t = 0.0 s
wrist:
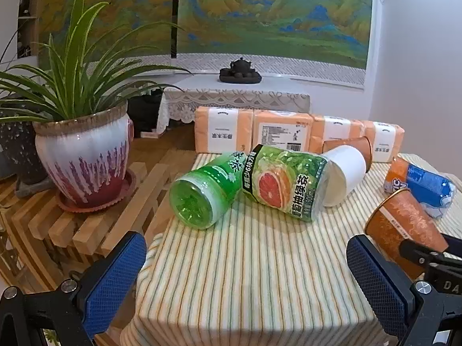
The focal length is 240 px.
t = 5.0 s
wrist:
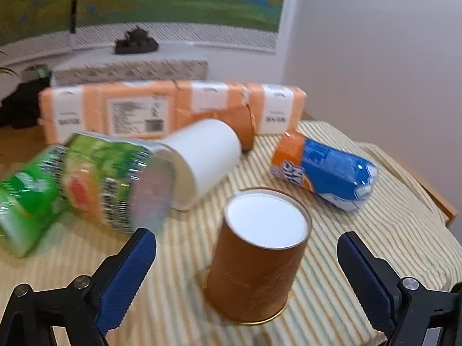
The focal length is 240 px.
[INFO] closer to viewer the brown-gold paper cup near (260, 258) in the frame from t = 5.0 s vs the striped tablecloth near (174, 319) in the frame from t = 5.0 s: The brown-gold paper cup.
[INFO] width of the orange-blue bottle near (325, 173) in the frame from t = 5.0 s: 0.059 m.
